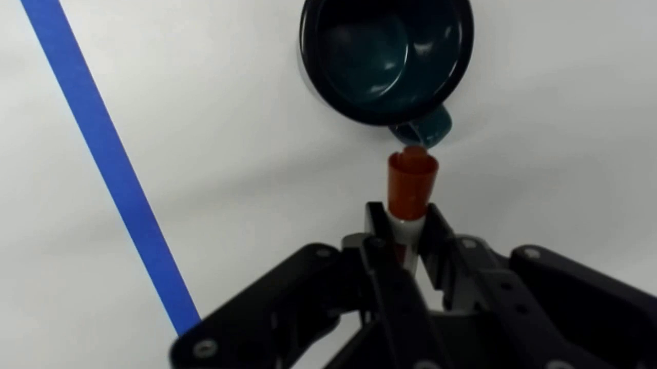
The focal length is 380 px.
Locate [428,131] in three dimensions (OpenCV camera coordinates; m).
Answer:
(0.063, -0.035, 0.243)

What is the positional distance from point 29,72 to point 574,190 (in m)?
0.461

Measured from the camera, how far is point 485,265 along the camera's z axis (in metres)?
0.115

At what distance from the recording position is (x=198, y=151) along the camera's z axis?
0.969 feet

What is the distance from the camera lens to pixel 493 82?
321mm

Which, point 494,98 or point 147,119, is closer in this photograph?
point 147,119

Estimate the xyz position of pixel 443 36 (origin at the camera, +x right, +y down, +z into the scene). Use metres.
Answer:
(0.072, -0.096, 0.242)

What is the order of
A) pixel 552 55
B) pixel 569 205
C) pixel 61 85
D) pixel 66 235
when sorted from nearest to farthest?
pixel 61 85 < pixel 66 235 < pixel 552 55 < pixel 569 205

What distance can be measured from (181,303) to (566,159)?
1.213 ft

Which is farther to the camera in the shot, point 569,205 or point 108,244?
point 569,205

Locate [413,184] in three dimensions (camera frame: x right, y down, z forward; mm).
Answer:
(31, -1, 140)

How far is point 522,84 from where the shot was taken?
32.5 cm

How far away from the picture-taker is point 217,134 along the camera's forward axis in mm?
295

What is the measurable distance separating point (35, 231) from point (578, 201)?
1.549ft

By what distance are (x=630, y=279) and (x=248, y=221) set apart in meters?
0.396

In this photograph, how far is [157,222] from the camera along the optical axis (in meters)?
0.304

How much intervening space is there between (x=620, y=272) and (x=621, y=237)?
40 millimetres

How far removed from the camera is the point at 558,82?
1.083 feet

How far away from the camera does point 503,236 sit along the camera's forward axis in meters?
0.358

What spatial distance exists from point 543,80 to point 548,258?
266 millimetres

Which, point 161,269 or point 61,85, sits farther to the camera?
point 161,269

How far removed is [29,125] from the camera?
27.3cm

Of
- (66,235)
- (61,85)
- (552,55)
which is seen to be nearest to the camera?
(61,85)
